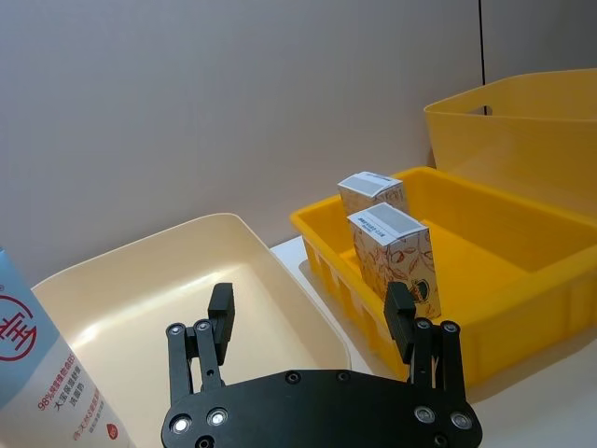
Input: Looking at this photo, what's the depth of the spot at 499,336? Answer in cm. Number only.
Output: 23.2
Input: What's the distance between the red logo at pixel 16,332 and the spot at 423,99? Answer in cm. Number only.
Output: 53.3
Input: Say which is more distant from the camera: the spot at 383,112 or the red logo at pixel 16,332.
Output: spot at 383,112
Input: Tell me the distance between the spot at 198,245 and the spot at 490,409. Answer in cm. Number only.
Output: 34.8
Input: What margin of depth does the spot at 423,99 have over the spot at 138,160? Answer in cm. Number only.
Output: 11.2
